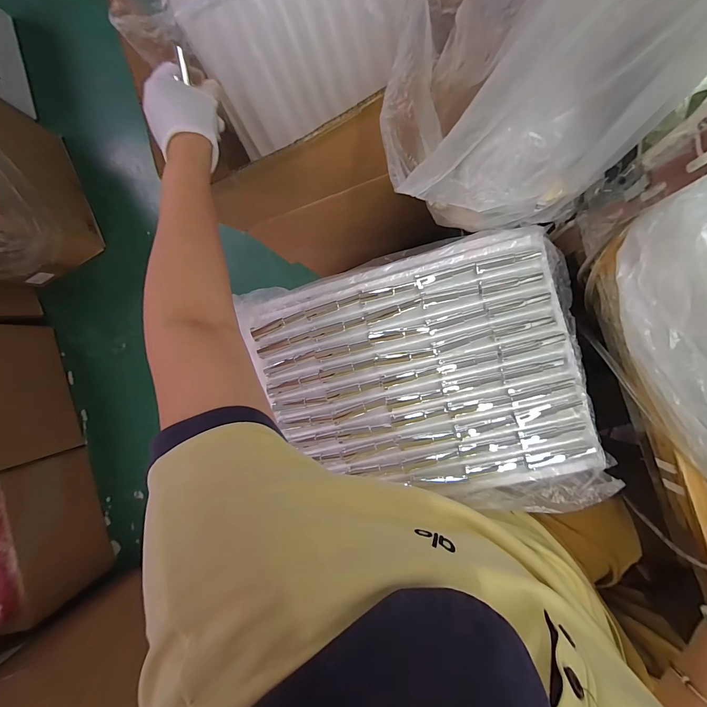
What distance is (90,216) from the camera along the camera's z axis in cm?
118.2

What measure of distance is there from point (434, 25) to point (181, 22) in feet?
1.22

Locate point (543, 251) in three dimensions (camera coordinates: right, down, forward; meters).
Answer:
(0.244, -0.130, 0.399)

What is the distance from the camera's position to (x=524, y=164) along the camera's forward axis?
0.938 ft

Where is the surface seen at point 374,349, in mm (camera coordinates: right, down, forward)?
(30, -6, 435)

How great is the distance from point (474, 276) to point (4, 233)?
1.32 m

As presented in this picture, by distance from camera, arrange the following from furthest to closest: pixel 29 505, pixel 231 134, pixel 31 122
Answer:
pixel 31 122 → pixel 29 505 → pixel 231 134

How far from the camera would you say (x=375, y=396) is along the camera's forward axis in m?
0.44

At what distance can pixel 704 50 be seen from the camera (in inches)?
7.75

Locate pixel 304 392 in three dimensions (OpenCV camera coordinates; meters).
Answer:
(-0.068, 0.055, 0.445)

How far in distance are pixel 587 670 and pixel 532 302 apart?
0.35 meters

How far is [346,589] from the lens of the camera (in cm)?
16.4

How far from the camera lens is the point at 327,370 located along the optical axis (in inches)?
17.37

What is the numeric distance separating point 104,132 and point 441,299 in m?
1.53

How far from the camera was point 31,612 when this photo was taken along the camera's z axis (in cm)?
99.8

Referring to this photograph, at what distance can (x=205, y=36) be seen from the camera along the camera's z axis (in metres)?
0.46

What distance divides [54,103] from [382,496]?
6.105 ft

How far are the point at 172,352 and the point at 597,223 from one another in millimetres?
452

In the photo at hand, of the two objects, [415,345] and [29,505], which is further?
[29,505]

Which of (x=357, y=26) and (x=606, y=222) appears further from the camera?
(x=357, y=26)

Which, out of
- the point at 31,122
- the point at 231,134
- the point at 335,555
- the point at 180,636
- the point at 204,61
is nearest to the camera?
the point at 180,636

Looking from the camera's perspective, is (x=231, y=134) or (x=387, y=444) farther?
(x=231, y=134)

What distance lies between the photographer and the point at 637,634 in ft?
1.40
